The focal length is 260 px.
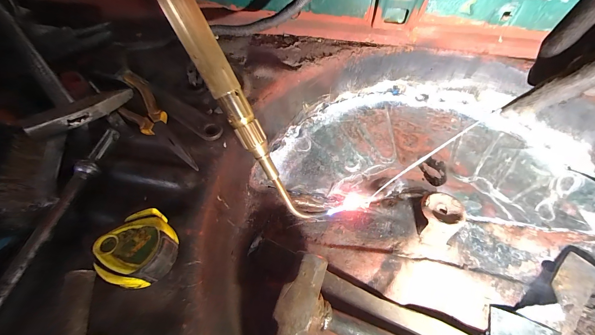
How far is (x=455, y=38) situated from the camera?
42.6cm

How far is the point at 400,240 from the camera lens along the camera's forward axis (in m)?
0.38

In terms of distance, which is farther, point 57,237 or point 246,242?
point 246,242

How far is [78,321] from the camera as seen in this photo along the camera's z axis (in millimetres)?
222

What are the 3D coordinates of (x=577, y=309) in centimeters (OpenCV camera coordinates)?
(37.6, 19.1, 34.9)

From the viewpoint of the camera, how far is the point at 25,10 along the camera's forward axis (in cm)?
41.7

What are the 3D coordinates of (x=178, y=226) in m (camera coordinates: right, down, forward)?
(-0.130, 0.064, 0.284)

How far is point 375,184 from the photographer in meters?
0.45

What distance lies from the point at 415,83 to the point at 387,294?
1.269 ft

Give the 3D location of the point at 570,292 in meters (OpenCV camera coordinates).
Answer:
(0.380, 0.174, 0.361)

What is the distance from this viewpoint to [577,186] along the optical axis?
419mm

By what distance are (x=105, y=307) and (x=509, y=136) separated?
64.3 cm

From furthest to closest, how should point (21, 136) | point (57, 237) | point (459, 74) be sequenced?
1. point (459, 74)
2. point (21, 136)
3. point (57, 237)

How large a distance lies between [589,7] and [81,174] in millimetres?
500

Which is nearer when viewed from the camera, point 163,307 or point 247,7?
point 163,307

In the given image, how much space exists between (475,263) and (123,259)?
432 millimetres

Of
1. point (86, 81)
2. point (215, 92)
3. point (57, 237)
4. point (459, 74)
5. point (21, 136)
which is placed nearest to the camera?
point (215, 92)

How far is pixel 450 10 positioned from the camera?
369 millimetres

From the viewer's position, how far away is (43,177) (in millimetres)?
292

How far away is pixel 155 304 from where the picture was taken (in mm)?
241

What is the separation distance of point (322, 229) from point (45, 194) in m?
0.35

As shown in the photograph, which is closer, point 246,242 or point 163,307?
point 163,307

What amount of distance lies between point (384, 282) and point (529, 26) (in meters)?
0.41
